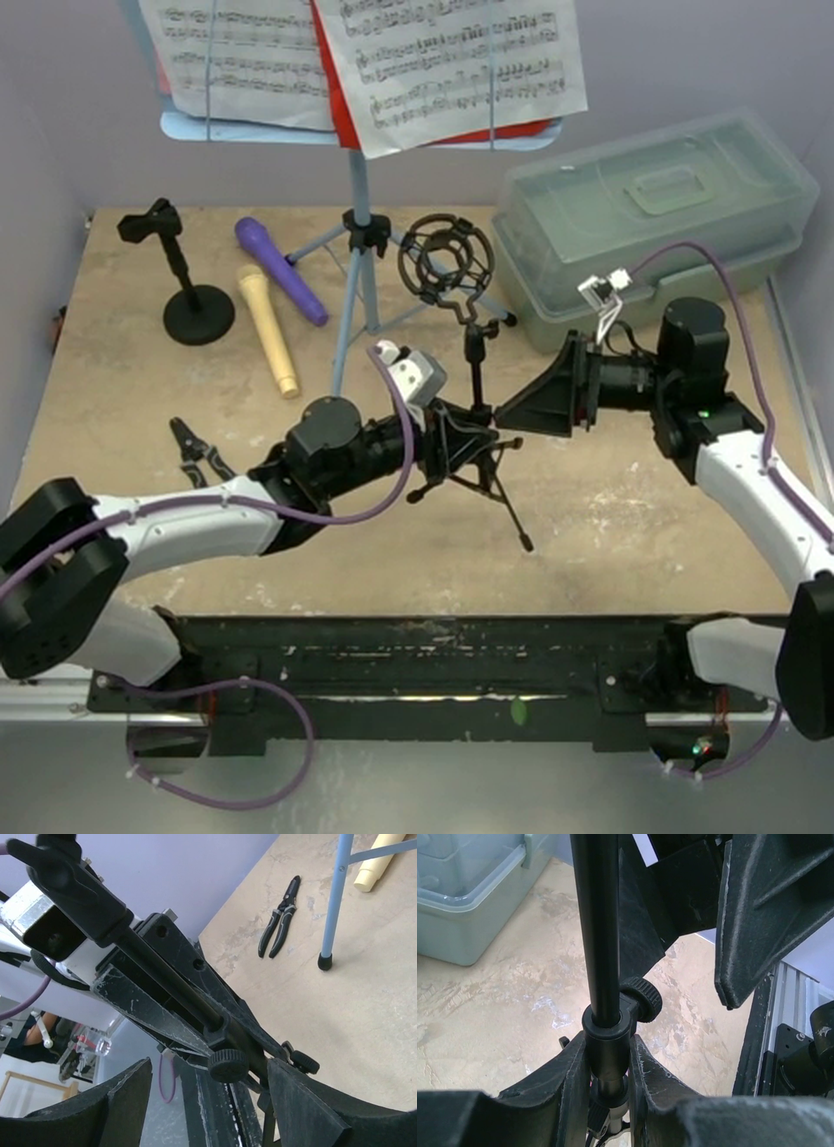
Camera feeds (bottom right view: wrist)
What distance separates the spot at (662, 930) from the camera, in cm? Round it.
17 cm
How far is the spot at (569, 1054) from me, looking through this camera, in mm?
105 mm
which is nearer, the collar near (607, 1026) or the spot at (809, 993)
the collar near (607, 1026)
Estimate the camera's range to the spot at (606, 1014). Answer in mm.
98 mm
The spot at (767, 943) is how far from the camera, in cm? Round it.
11 cm
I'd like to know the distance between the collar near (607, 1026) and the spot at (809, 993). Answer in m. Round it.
0.61 m
